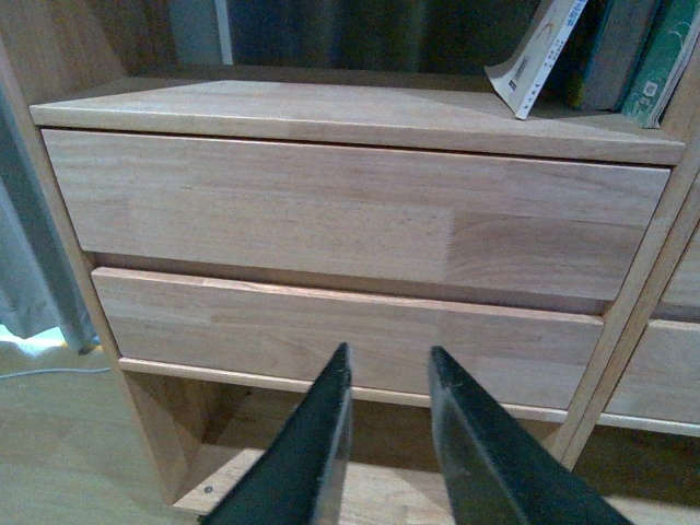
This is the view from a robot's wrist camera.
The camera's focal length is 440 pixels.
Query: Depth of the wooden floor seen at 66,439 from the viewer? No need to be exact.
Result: 90 cm
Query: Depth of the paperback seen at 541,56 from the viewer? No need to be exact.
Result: 37 cm
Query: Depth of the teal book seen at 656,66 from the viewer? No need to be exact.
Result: 37 cm
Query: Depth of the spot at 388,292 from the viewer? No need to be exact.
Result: 46 cm
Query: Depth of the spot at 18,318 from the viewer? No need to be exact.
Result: 114 cm
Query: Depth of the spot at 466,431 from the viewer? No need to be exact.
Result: 8 cm
